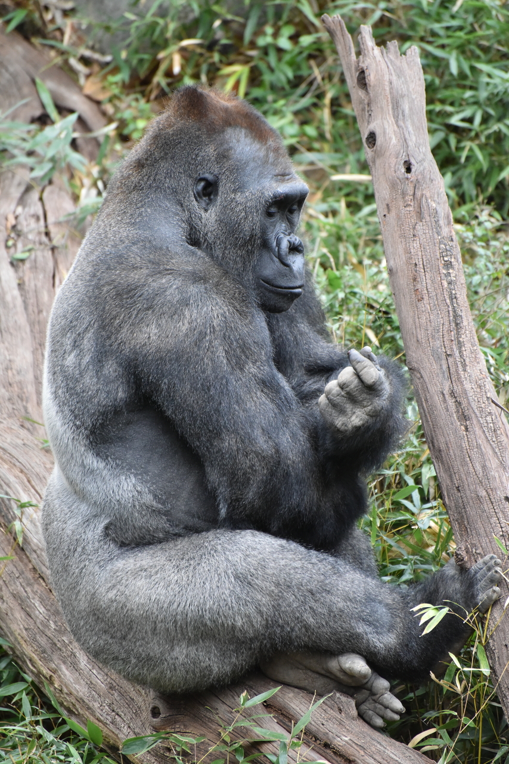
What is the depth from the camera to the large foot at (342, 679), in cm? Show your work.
Edge pixels: (271, 657), (399, 718)
Real size across the line of sight ≈ 24.5 cm
Size in the image = sqrt((399 - 271)^2 + (718 - 657)^2) = 142 px
Focal length ≈ 5460 px
Distance = focal length * real size / size in the image = 5460 * 24.5 / 142 = 942.0 cm
